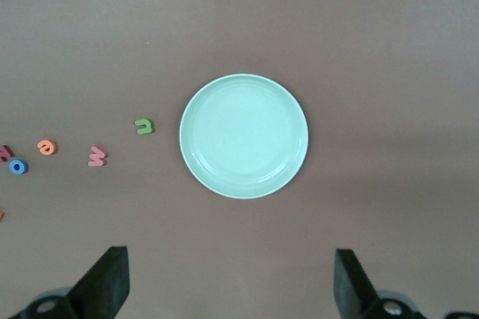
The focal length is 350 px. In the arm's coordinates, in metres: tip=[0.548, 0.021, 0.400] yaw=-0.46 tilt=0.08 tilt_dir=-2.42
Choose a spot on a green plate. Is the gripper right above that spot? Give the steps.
Green plate: at (242, 130)
Where the gripper would land: (256, 119)
Offset right in the image ≈ -0.022 m
Offset up in the image ≈ -0.017 m
Image right, in the arm's axes = (cos(yaw), sin(yaw)) = (cos(-0.46), sin(-0.46)) = (0.896, -0.444)
Image up, in the arm's axes = (-sin(yaw), cos(yaw)) = (0.444, 0.896)
Move = offset right · image right + offset up · image up = -0.022 · (0.896, -0.444) + (-0.017) · (0.444, 0.896) = (-0.027, -0.005) m
Goal = tip + move = (0.548, 0.021) + (-0.027, -0.005) = (0.521, 0.016) m
Length of the move = √((-0.027)² + (-0.005)²) = 0.027 m
Lined up (within 0.02 m)? 0.027 ≥ 0.02, so no
